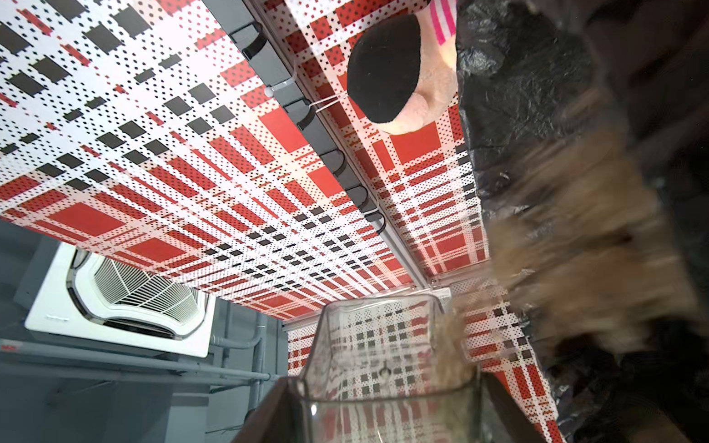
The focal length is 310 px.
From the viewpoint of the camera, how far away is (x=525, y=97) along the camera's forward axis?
20.5 centimetres

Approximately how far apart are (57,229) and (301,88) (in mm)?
501

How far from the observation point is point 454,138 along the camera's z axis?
1.591ft

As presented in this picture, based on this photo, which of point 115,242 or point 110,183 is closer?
point 110,183

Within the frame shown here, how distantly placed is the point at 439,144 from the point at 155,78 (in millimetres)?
380

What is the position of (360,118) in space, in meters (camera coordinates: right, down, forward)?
(0.012, -0.135, 0.432)

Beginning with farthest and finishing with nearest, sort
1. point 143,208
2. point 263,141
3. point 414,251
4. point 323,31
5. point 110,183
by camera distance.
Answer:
point 414,251
point 143,208
point 110,183
point 263,141
point 323,31

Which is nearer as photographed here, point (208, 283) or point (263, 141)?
point (263, 141)

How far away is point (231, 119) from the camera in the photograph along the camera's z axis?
0.406 metres

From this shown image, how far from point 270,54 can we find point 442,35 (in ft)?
0.528

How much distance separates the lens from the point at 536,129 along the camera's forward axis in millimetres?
219

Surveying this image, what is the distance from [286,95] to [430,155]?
10.38 inches

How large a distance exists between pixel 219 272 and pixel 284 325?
41.7 cm

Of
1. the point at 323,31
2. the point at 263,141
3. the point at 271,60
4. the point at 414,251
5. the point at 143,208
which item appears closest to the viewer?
the point at 271,60

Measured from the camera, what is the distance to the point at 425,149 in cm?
49.5

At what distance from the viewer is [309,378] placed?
8.8 cm

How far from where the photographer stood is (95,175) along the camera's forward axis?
1.517 feet

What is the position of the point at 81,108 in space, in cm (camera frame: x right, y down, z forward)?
(-30.2, -11.8, 37.3)

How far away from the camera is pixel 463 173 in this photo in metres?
0.554

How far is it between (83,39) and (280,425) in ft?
1.286

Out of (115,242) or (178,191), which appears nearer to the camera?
(178,191)

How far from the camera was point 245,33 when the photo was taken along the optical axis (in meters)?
0.284

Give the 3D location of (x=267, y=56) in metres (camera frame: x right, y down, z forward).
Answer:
(-0.081, -0.148, 0.304)
